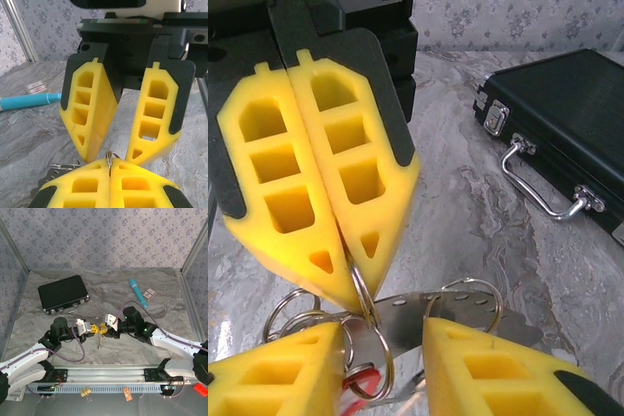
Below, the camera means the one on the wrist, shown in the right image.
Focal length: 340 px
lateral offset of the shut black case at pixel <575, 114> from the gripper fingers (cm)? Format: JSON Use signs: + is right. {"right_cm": 21.7}
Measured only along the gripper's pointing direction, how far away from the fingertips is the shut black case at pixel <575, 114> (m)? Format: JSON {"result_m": 0.314}
